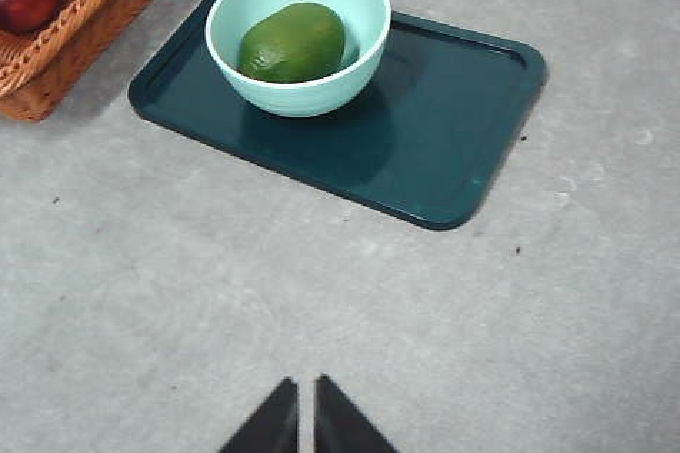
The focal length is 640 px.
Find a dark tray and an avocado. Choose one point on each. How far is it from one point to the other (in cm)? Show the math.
Dark tray: at (416, 149), depth ≈ 41.9 cm
Avocado: at (296, 46), depth ≈ 41.1 cm
Gap across the image ≈ 10.1 cm
Depth gap = 41.9 - 41.1 = 0.8 cm
Straight-line distance = sqrt(gap across the image^2 + depth gap^2) = sqrt(10.1^2 + 0.8^2) = 10.1 cm
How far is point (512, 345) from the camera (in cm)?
34.7
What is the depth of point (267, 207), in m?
0.413
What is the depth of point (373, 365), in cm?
35.0
